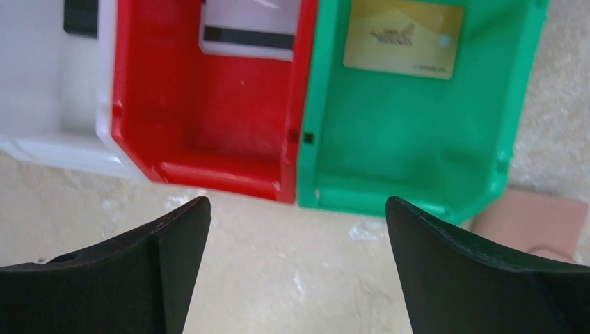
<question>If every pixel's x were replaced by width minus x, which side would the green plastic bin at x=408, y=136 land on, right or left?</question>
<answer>Left</answer>
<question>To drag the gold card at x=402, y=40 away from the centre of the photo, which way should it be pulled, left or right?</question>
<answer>Right</answer>
